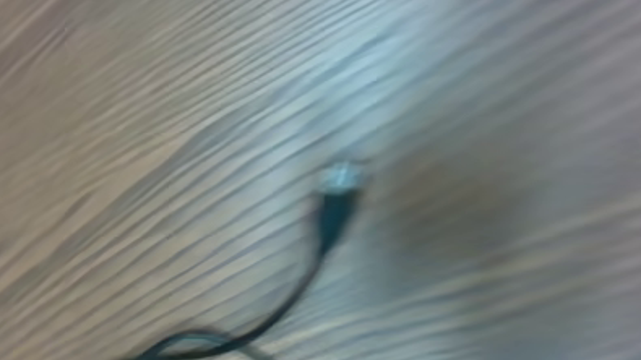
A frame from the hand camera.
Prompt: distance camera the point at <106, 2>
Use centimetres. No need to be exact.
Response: 28cm

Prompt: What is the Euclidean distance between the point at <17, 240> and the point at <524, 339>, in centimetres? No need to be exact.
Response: 29cm

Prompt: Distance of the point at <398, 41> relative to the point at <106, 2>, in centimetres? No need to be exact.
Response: 16cm

